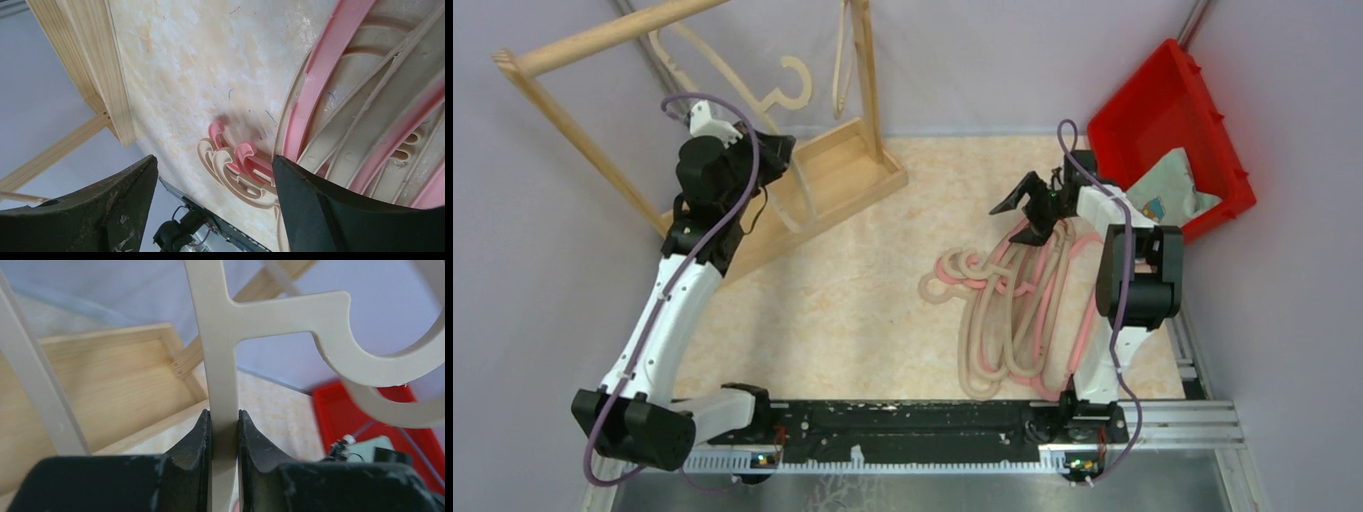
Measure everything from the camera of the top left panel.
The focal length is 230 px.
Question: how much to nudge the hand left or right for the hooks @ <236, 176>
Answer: About 1.9 centimetres right.

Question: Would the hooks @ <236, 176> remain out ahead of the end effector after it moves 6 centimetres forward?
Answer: No

